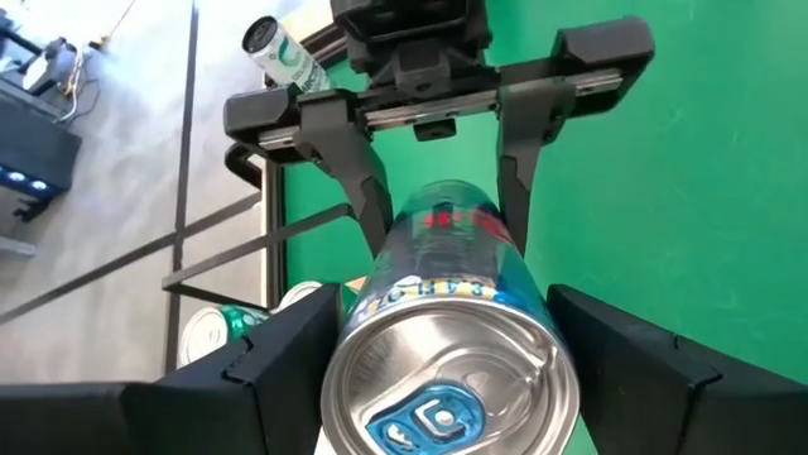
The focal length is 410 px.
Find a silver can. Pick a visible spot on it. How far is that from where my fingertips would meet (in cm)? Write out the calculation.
Where the fingertips would meet: at (445, 303), depth: about 11.0 cm
Silver can: at (273, 49), depth: about 48.8 cm
Forward = object depth - fingertip depth = 48.8 - 11.0 = 37.8 cm
Right of the fingertips: about -17.2 cm
Down from the fingertips: about -23.7 cm
Distance = sqrt(forward^2 + right^2 + down^2) = sqrt(37.8^2 + (-17.2)^2 + (-23.7)^2) = 47.8 cm
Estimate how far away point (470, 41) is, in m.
0.180
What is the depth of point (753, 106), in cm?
38.9
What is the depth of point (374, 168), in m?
0.201
